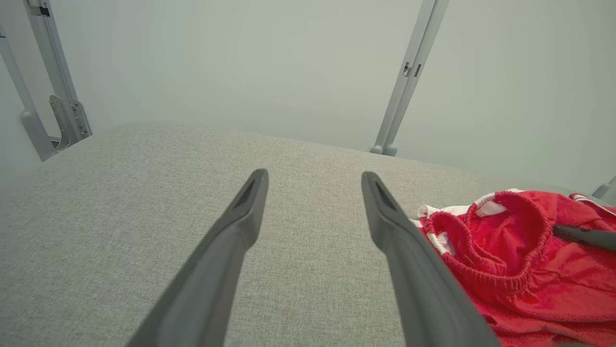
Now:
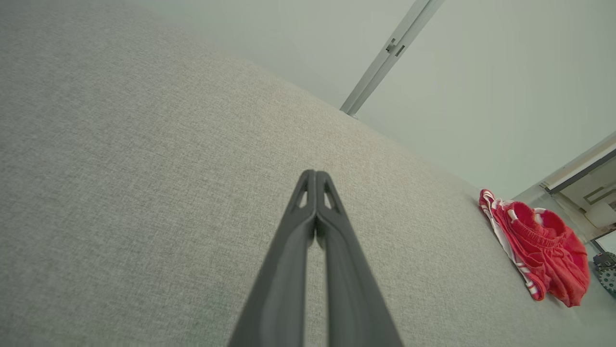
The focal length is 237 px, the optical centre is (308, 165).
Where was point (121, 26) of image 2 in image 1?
[157, 152]
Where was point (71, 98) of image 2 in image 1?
[123, 243]
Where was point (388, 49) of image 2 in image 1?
[405, 73]
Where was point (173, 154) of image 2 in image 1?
hidden
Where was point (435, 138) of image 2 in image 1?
[491, 140]
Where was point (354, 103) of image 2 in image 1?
[388, 134]
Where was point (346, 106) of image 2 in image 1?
[381, 138]
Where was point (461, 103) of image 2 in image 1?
[507, 96]
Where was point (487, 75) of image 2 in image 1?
[525, 59]
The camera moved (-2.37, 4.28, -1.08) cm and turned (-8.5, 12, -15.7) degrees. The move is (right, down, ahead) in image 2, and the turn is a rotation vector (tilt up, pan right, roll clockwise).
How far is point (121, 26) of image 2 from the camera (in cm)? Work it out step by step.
In image 1: (157, 152)
Lens distortion: too large to triangulate
Depth ≈ 27.7 cm
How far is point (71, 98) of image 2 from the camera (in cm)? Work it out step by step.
In image 1: (123, 243)
Lens distortion: too large to triangulate
Depth ≈ 17.9 cm
